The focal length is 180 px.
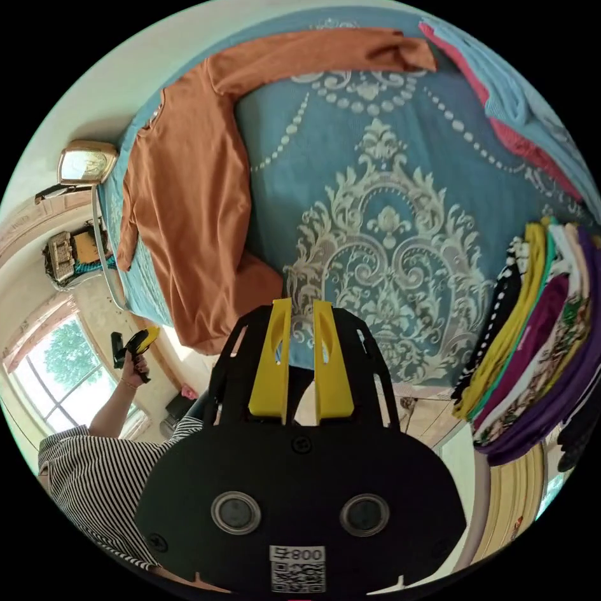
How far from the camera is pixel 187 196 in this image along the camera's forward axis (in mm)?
415

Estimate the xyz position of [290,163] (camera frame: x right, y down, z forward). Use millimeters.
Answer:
(-20, -274, 295)

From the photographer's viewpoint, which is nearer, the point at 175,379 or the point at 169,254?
the point at 169,254

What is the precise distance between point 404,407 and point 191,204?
194.5 centimetres

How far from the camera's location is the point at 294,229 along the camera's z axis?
1.163 feet

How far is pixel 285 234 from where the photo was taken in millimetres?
365

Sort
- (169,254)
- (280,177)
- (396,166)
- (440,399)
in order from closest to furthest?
(396,166) → (280,177) → (169,254) → (440,399)

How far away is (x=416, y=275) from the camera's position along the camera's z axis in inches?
11.57

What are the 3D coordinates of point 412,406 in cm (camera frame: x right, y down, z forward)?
(98.7, 91.7, 121.2)

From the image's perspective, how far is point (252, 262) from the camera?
0.377m

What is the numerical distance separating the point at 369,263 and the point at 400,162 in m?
0.200

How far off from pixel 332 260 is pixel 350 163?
7.48 inches

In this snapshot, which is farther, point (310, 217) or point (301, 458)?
point (310, 217)

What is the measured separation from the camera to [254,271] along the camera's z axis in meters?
0.360

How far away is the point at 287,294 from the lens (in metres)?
0.428

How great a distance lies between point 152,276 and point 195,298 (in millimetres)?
408

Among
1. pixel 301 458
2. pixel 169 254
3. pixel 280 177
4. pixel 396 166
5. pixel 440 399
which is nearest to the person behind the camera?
pixel 301 458

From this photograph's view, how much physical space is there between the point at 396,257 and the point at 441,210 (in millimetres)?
123

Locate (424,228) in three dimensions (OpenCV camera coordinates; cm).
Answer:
(21.8, -12.8, 25.6)

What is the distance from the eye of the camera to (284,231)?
14.30 inches

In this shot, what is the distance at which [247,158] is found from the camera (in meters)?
0.317

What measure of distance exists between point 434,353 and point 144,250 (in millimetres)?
1152
